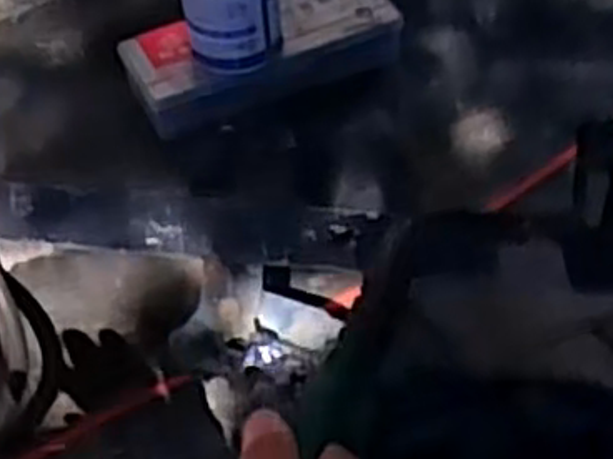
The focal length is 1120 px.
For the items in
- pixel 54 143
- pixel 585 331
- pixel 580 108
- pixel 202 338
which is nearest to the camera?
pixel 202 338

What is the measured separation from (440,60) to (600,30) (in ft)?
0.529

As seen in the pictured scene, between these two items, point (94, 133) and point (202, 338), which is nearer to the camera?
point (202, 338)

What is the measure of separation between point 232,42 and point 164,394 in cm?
27.4

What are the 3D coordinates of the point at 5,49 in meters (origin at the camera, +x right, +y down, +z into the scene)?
(-0.230, -0.138, 0.857)

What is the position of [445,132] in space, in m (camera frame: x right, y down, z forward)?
(0.124, -0.087, 1.013)

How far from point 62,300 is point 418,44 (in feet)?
1.705

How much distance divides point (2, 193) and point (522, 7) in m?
0.643

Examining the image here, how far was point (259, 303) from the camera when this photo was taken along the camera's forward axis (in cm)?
67.7

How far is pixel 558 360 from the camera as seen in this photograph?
0.834 m

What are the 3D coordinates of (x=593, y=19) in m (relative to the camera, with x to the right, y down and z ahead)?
(0.284, -0.208, 1.130)

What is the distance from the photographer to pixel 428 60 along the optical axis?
110.5cm

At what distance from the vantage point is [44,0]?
0.892 meters

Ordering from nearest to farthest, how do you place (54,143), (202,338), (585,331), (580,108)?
1. (202,338)
2. (54,143)
3. (585,331)
4. (580,108)

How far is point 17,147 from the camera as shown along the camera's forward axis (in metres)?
0.776

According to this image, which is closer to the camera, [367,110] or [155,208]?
[155,208]

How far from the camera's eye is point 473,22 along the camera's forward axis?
1.140m

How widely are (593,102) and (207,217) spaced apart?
0.514 m

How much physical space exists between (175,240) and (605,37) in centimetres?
60.0

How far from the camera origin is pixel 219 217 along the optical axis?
0.681 metres

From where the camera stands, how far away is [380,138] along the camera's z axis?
0.832m

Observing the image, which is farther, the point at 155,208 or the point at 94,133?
the point at 94,133

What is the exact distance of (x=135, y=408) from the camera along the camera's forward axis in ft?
2.759
